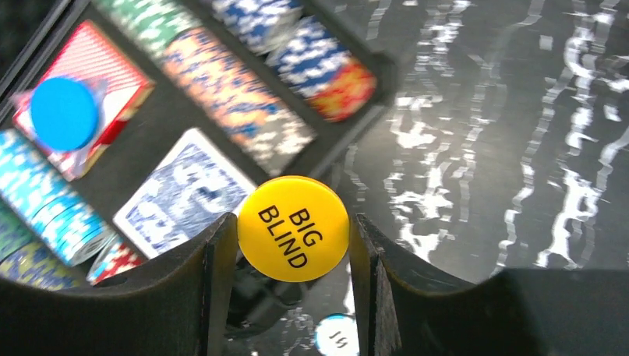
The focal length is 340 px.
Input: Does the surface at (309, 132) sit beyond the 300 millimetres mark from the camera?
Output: no
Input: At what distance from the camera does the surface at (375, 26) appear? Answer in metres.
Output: 0.261 metres
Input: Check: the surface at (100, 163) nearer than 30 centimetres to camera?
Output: yes
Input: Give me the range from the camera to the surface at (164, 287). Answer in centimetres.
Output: 6.8 centimetres
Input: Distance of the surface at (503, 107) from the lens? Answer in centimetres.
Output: 25.3 centimetres
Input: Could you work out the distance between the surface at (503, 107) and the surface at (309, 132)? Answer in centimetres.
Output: 15.0 centimetres
